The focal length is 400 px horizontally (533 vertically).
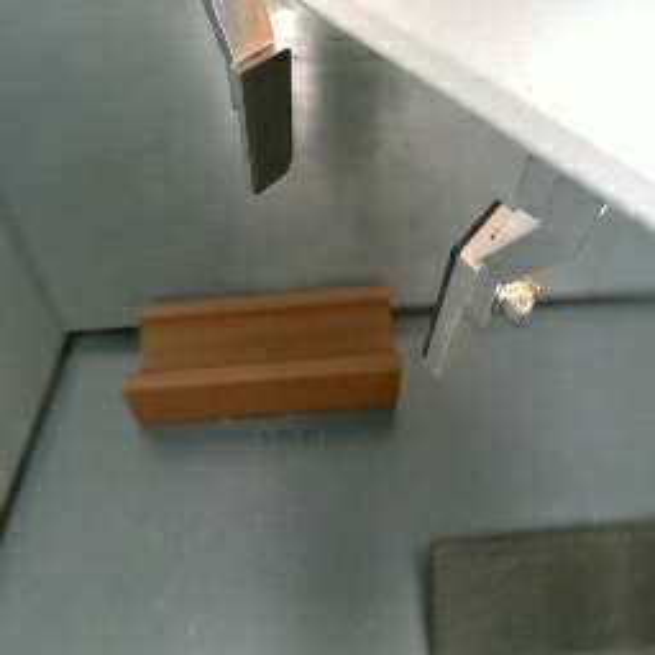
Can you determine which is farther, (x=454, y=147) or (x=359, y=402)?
(x=454, y=147)

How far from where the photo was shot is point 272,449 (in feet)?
0.723

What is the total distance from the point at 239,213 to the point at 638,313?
10.56 inches

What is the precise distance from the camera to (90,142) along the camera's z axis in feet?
0.805

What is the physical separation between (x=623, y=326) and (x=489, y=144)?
0.412 ft

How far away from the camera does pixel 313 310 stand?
238 mm

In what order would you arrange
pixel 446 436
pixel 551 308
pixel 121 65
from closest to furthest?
pixel 446 436, pixel 121 65, pixel 551 308

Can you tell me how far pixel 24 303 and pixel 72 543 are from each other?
0.378 ft

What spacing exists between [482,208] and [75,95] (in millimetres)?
259

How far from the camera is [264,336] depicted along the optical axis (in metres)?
0.236

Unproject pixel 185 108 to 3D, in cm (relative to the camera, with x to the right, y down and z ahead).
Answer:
(-8.3, -10.3, 24.6)

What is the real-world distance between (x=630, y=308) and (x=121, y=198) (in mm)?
338

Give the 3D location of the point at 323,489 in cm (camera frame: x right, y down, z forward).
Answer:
(0.2, 6.2, 20.8)

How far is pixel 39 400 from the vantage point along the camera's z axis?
8.98 inches

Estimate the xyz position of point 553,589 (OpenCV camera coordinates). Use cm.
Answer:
(9.4, 7.8, 15.9)

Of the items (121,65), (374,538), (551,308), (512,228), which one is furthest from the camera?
(551,308)

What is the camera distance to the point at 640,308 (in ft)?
0.878

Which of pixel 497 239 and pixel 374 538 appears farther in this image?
pixel 374 538

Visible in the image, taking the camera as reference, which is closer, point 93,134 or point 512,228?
point 512,228

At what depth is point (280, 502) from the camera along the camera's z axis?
0.205 metres

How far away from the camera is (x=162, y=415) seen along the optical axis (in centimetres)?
22.3

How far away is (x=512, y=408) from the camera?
231 mm

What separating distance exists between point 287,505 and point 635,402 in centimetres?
20.6
